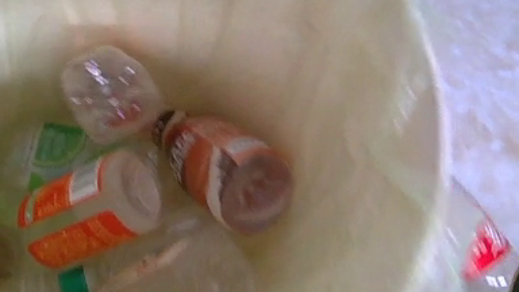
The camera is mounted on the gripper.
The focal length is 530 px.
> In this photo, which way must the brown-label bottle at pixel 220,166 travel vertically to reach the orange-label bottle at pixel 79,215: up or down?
down
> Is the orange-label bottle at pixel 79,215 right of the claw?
No.
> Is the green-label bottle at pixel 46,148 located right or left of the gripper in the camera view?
left
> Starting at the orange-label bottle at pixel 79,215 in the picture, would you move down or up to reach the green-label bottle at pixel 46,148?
up
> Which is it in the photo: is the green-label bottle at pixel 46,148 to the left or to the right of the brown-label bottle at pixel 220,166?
left
